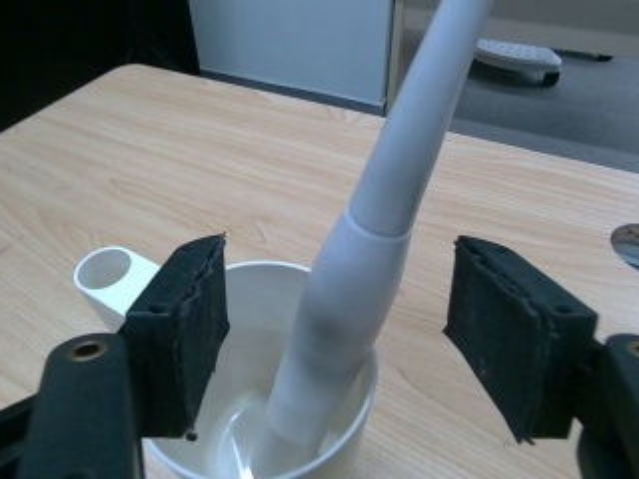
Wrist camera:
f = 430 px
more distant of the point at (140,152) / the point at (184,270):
the point at (140,152)
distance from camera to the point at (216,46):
59.3 inches
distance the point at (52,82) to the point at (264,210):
47.1 inches
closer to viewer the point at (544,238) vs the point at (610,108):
the point at (544,238)
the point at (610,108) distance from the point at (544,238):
57.4 inches
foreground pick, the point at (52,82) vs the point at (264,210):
the point at (264,210)
